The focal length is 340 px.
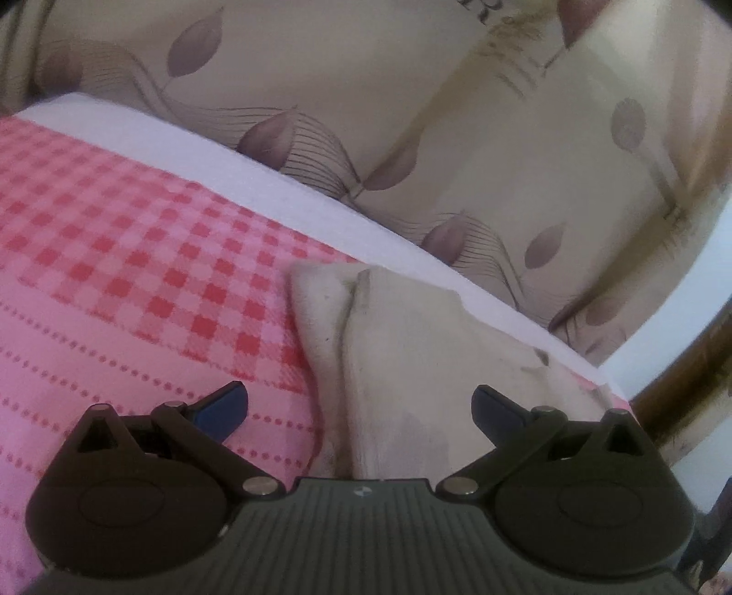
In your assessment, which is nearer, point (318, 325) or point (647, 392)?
point (318, 325)

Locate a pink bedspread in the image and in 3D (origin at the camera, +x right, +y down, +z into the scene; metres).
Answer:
(114, 256), at (-0.142, -0.028, 0.156)

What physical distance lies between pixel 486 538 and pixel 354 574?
2.3 cm

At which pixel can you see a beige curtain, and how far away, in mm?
(366, 92), 303 mm

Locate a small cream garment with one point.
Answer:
[403,343]

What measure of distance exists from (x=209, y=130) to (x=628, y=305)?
26.71 inches

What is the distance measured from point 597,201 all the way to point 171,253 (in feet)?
1.681

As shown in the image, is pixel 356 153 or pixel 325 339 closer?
pixel 325 339

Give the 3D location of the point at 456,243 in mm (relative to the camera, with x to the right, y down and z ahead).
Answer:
(126, -82, 433)

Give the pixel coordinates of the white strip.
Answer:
(256, 169)

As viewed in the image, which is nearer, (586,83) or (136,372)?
(136,372)

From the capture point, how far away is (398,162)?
0.346 meters

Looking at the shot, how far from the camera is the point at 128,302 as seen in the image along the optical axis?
0.145m

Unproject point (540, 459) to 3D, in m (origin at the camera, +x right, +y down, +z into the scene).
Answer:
(0.046, 0.040, 0.072)

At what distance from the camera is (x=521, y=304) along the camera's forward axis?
0.510m

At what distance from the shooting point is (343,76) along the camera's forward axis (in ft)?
0.956

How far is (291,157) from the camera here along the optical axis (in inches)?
13.72

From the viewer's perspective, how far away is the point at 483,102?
11.63 inches

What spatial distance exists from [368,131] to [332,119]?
0.041m

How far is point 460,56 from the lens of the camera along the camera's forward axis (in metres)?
0.271

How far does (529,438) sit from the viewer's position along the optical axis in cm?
7.7
